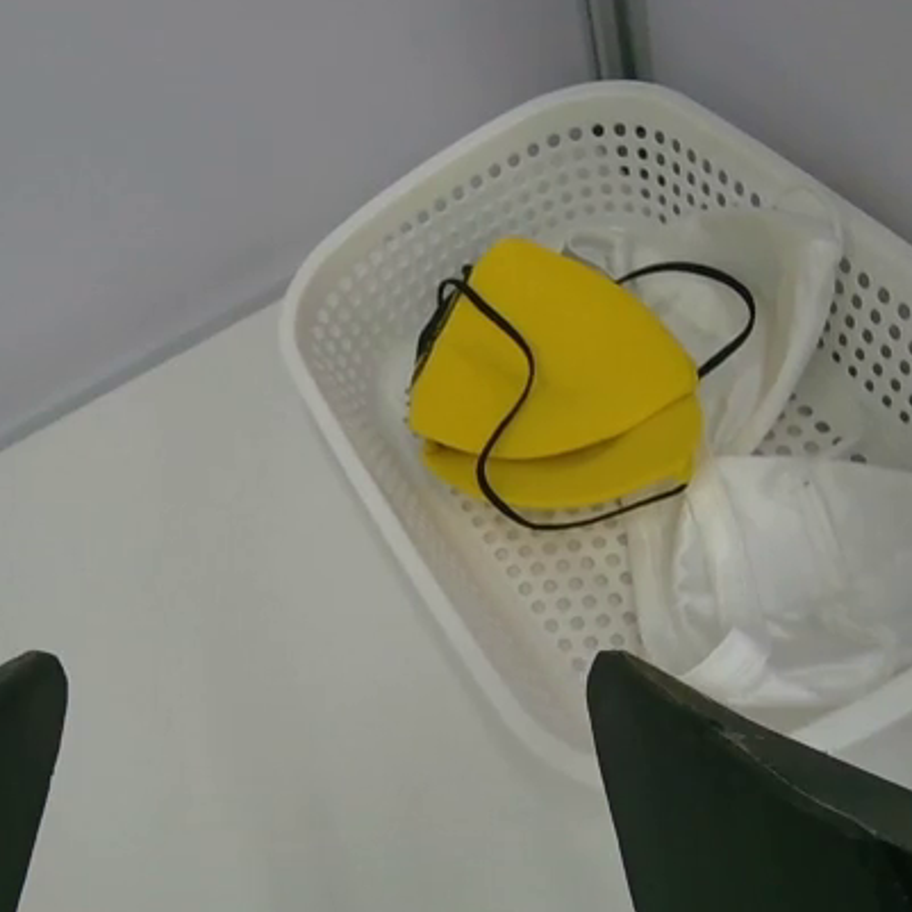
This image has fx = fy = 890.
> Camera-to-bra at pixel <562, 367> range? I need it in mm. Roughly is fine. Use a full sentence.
The picture puts the bra at pixel <562, 367> at a depth of 450 mm.
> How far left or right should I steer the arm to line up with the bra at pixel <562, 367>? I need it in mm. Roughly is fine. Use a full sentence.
The side-to-side move that centers the gripper on the bra at pixel <562, 367> is 114 mm right.
